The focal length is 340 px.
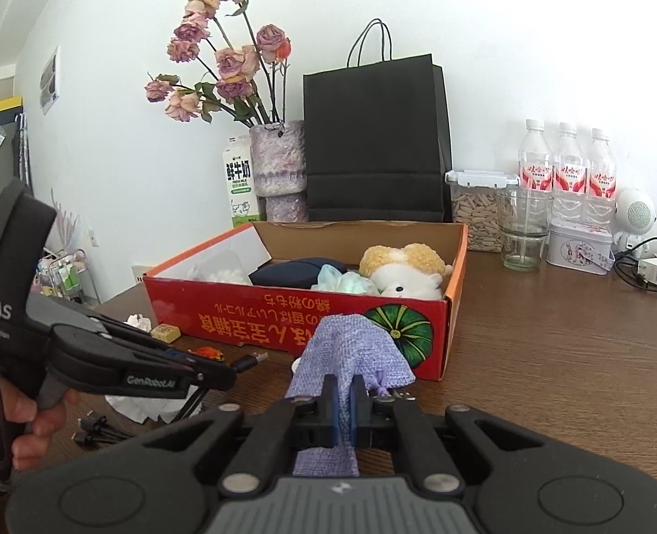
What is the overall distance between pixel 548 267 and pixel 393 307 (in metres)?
0.350

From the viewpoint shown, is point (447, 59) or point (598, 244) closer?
point (598, 244)

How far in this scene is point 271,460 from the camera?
2.38 inches

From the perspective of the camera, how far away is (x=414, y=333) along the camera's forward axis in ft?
0.775

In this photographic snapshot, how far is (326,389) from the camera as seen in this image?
0.353 ft

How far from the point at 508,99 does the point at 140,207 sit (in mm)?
1194

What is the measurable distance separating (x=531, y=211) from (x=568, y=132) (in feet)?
0.624

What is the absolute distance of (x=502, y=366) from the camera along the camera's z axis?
0.823 ft

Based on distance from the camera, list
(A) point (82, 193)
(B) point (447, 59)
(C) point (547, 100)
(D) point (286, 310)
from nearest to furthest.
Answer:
1. (D) point (286, 310)
2. (C) point (547, 100)
3. (B) point (447, 59)
4. (A) point (82, 193)

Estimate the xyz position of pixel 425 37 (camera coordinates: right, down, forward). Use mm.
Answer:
(178, -448, 531)

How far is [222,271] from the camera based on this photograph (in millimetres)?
339

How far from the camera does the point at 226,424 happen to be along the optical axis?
0.075 meters

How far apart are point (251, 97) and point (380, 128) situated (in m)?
0.254

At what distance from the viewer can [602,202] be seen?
43.4 cm

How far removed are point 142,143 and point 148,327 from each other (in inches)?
36.48

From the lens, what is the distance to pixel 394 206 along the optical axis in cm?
56.9

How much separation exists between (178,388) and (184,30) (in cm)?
60.1

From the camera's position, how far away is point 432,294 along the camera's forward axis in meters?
0.303

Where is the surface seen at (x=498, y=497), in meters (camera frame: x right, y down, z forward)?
(0.029, 0.039, 0.043)

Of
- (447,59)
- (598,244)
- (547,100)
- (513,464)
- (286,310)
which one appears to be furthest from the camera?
(447,59)

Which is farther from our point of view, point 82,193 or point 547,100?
point 82,193

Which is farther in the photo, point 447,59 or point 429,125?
point 447,59

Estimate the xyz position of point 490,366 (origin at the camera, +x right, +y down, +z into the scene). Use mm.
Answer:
(135, 81, 254)
